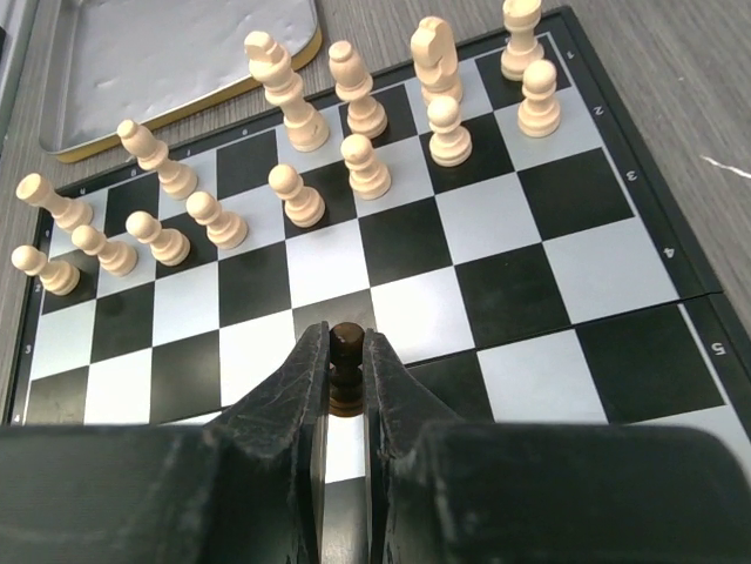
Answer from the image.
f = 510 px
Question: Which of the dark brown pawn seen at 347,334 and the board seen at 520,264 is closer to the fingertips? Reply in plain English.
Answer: Of the dark brown pawn seen at 347,334 and the board seen at 520,264, the fingertips are closer to the dark brown pawn.

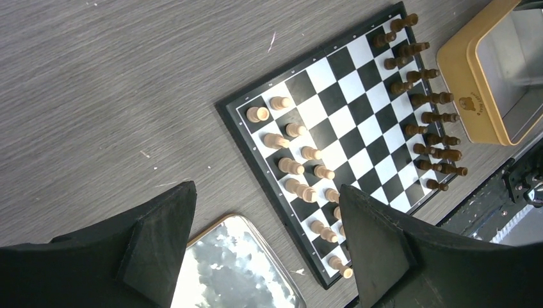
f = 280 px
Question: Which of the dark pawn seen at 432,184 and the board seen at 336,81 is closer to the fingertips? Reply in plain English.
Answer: Of the dark pawn seen at 432,184 and the board seen at 336,81, the fingertips are closer to the board.

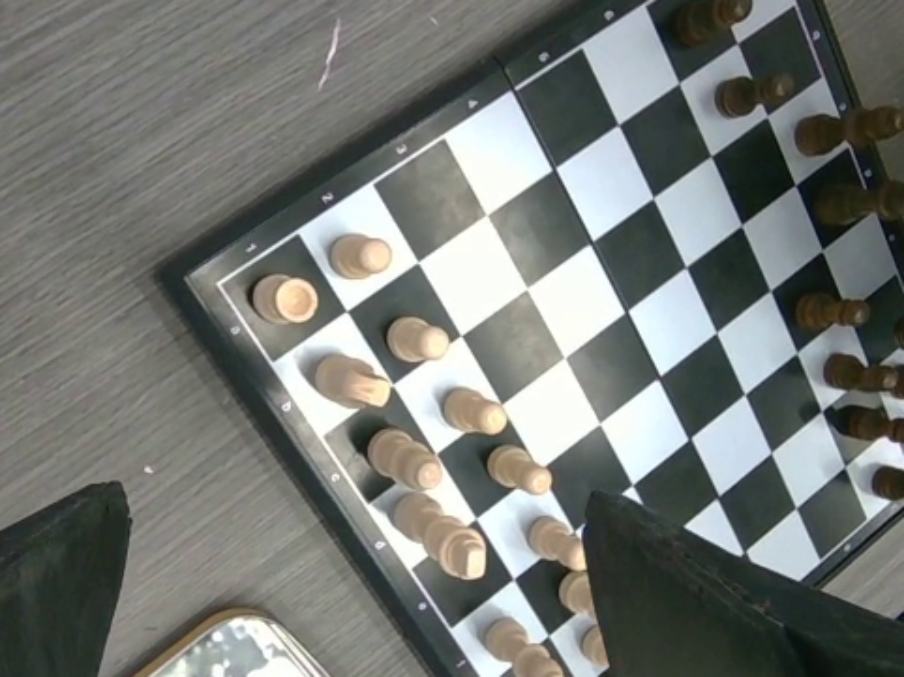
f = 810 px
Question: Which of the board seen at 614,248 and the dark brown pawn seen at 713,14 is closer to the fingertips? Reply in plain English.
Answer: Of the board seen at 614,248 and the dark brown pawn seen at 713,14, the fingertips are closer to the board.

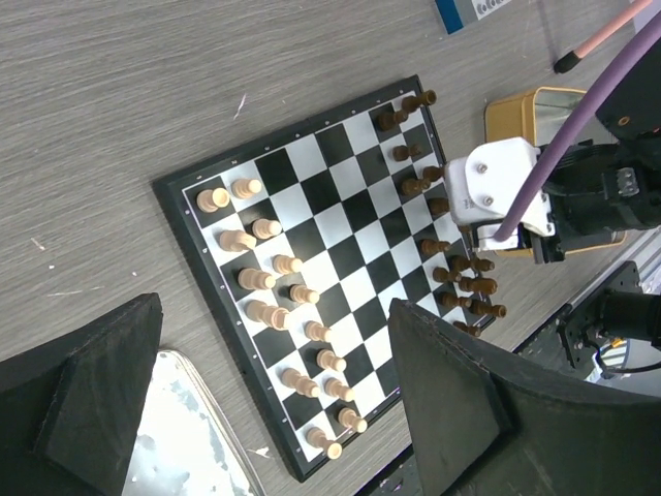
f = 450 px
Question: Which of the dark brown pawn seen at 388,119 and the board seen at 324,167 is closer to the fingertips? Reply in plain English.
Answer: Of the dark brown pawn seen at 388,119 and the board seen at 324,167, the fingertips are closer to the board.

